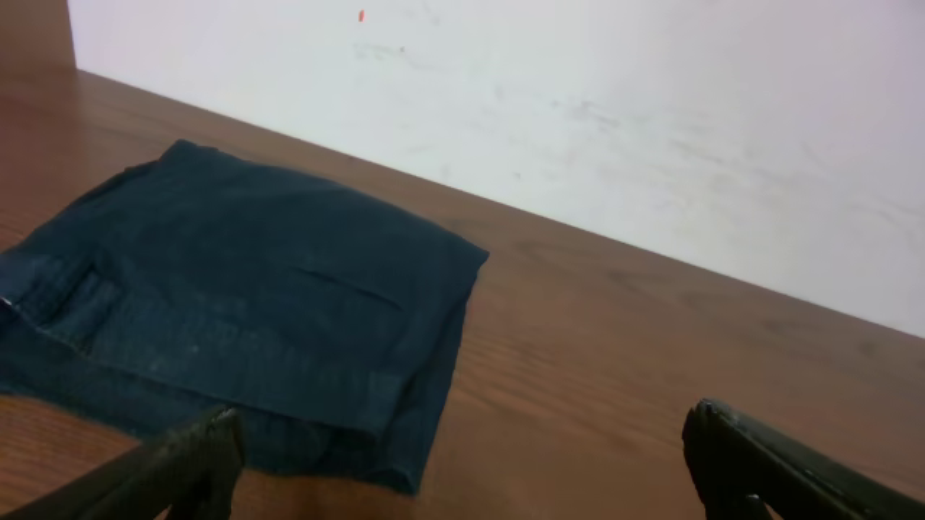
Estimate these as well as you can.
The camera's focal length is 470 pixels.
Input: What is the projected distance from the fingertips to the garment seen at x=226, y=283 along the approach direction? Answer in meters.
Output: 0.174 meters.
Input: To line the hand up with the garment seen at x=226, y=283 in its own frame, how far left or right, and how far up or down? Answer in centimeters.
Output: 14.3 centimeters left and 6.3 centimeters down.
